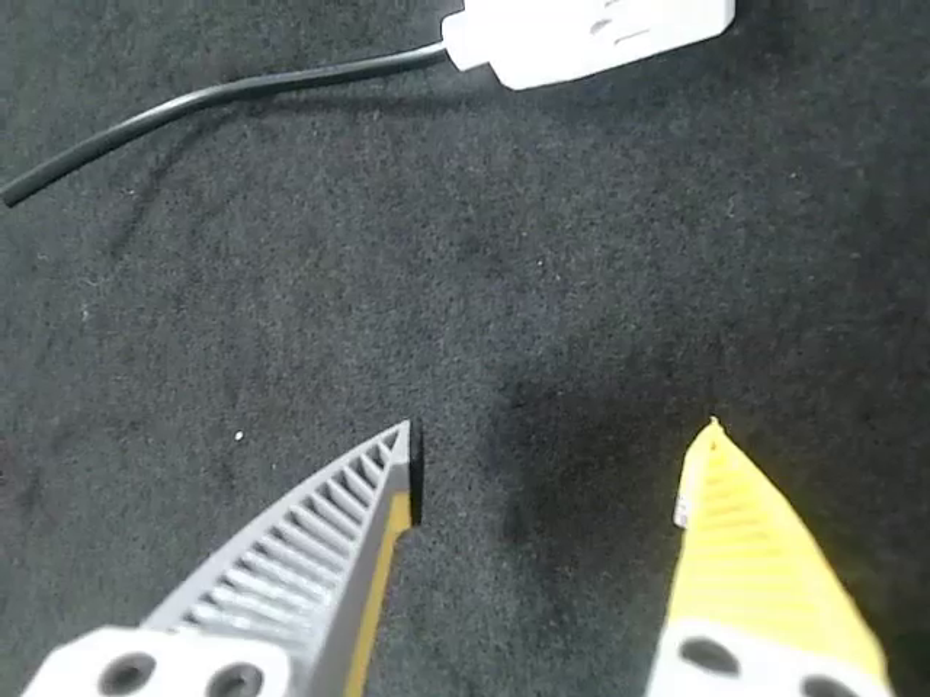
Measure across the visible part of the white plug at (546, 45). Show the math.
Actual span ~ 5.0 cm
Edge pixels: (445, 45), (686, 45)
Span in the image = 686 - 445 = 241 px
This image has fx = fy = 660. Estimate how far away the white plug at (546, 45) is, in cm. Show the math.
Distance = focal length * actual span / span in the image = 660 * 5.0 / 241 = 13.7 cm
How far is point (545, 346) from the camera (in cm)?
14.1
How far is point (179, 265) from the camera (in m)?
0.18
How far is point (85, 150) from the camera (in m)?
0.19
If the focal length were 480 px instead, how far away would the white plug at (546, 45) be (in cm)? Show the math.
Distance = focal length * actual span / span in the image = 480 * 5.0 / 241 = 10.0 cm
